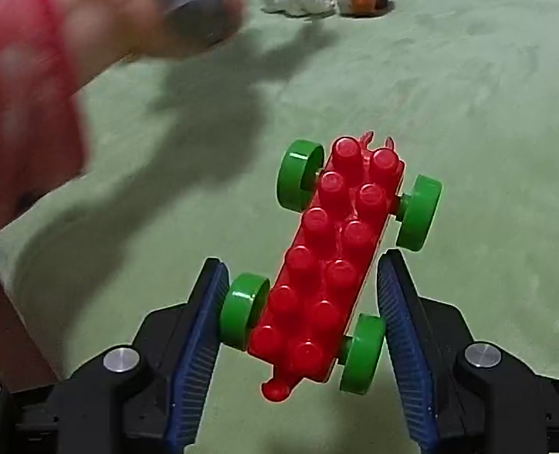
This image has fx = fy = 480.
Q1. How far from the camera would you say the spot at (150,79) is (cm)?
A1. 40.7 cm

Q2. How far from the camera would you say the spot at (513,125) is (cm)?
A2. 25.3 cm

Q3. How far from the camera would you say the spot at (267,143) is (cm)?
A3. 29.4 cm

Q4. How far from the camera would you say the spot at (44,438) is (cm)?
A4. 6.9 cm

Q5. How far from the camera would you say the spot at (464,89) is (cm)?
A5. 28.8 cm

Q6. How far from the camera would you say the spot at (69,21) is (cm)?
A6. 21.1 cm

